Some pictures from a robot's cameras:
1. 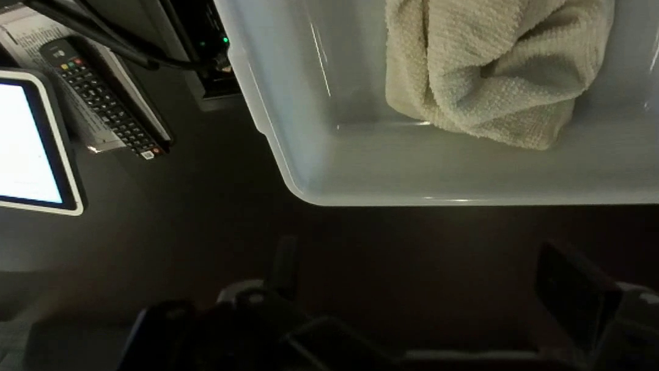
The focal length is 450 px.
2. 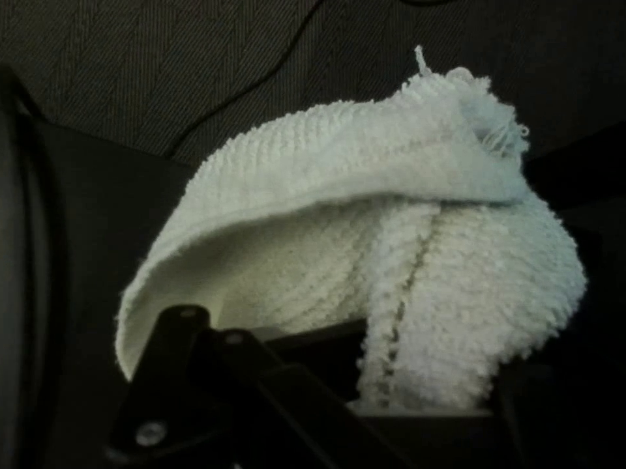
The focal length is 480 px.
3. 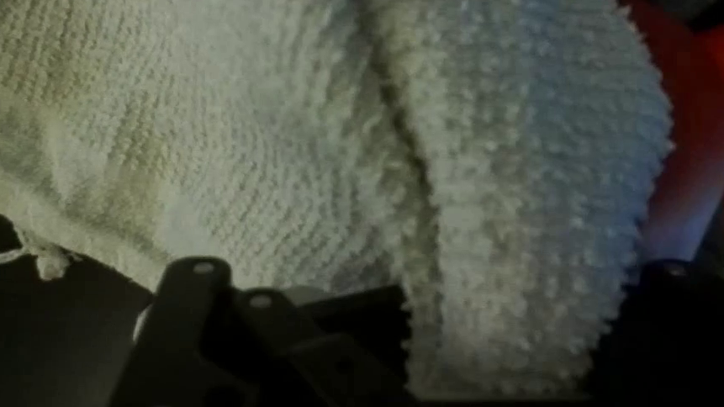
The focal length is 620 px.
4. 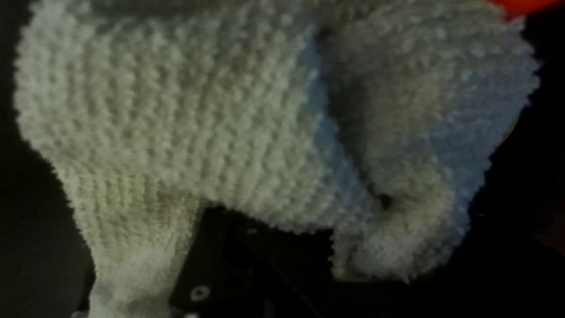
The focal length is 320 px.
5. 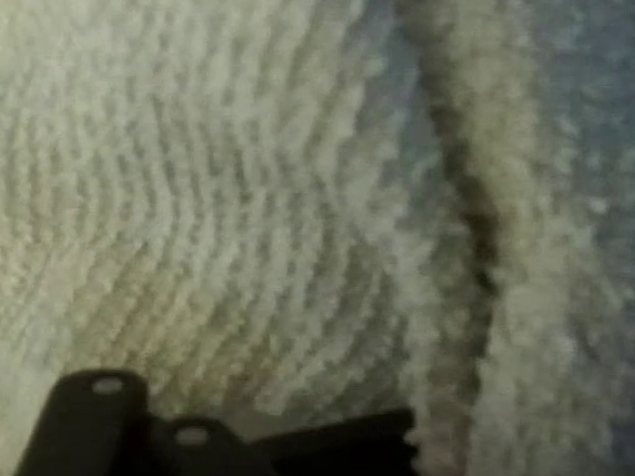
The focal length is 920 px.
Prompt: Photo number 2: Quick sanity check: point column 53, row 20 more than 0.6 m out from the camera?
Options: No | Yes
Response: Yes

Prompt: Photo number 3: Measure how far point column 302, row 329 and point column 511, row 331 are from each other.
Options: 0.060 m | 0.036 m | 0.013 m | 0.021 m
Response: 0.036 m

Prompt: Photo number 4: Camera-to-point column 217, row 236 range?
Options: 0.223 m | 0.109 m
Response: 0.109 m

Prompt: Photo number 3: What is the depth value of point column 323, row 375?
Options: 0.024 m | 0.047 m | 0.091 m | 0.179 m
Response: 0.091 m

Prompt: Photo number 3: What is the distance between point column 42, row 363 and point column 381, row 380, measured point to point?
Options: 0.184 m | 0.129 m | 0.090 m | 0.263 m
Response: 0.184 m

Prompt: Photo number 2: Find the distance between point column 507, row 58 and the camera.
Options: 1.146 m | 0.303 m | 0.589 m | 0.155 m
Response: 1.146 m

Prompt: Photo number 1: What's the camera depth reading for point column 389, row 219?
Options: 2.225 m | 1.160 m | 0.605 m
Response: 0.605 m

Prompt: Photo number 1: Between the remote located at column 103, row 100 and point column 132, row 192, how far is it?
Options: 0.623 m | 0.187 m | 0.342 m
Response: 0.187 m

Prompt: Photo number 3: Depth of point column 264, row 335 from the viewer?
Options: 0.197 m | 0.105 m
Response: 0.105 m

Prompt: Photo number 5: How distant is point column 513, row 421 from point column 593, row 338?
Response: 0.014 m

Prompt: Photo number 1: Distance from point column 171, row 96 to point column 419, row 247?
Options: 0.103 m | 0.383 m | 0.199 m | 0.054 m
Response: 0.383 m

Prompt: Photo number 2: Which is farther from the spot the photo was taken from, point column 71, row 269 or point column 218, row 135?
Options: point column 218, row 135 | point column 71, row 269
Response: point column 218, row 135

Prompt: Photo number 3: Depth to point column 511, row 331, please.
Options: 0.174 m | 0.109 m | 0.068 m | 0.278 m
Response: 0.109 m

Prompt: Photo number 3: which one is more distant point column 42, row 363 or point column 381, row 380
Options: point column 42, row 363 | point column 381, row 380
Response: point column 42, row 363

